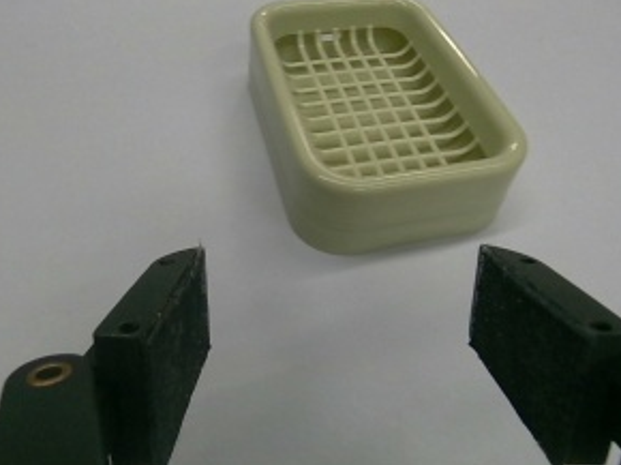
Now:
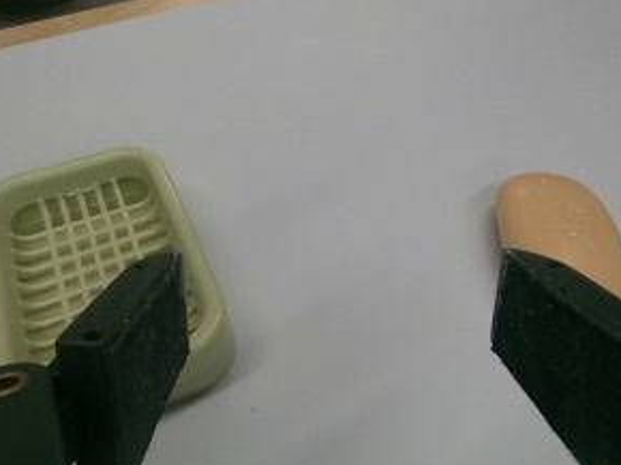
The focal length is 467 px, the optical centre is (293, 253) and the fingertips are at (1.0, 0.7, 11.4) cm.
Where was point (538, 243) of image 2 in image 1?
out of view
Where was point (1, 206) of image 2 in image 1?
[272, 30]
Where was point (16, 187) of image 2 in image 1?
[282, 13]
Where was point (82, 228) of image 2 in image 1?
[343, 67]
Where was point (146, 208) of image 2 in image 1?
[404, 58]
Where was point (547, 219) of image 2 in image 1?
out of view
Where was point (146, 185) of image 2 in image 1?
[404, 37]
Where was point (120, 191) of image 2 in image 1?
[374, 40]
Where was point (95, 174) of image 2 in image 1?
[354, 17]
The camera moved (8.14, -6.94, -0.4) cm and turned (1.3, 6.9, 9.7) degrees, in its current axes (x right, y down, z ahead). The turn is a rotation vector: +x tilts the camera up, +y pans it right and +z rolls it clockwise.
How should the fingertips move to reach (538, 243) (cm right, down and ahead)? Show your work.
Same point in image 1: out of view, so can't triangulate
Estimated depth ≈ 21.4 cm
Right of the camera = (x - centre x) · depth / focal length = (538 - 293) · 21.4 / 467 = 11.2 cm
Down from the camera = (y - centre y) · depth / focal length = (243 - 253) · 21.4 / 467 = -0.5 cm
Offset = (right, down, depth) - fingertips = (11.2, -0.5, 21.4) - (1.0, 0.7, 11.4) = (10.2, -1.2, 10.0) cm
If I closed now, would that point be between the fingertips? no
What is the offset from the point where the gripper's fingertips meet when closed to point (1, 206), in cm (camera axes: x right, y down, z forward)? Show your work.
Same point in image 1: (272, 30)
Lens distortion: small
Without the rotation = (272, 30) rotated by (-1.3, -6.9, -9.7) degrees = (179, 51)
Parallax in x = 179 - 1 = 178 px
Pixels from centre = 179 - 293 = -114 px
Depth = (focal length · move right - pixels from centre · move ahead) / parallax = (467 · 8.14 - (-114) · (-0.4)) / 178 = (3801.38 - 45.6) / 178 = 3755.78 / 178 = 21.1 cm
Right of the camera ≈ -13.4 cm
Down from the camera ≈ -2.1 cm
Offset = (right, down, depth) - fingertips = (-13.4, -2.1, 21.1) - (1.0, 0.7, 11.4) = (-14.4, -2.8, 9.7) cm
If I closed now, would that point be between the fingertips? no
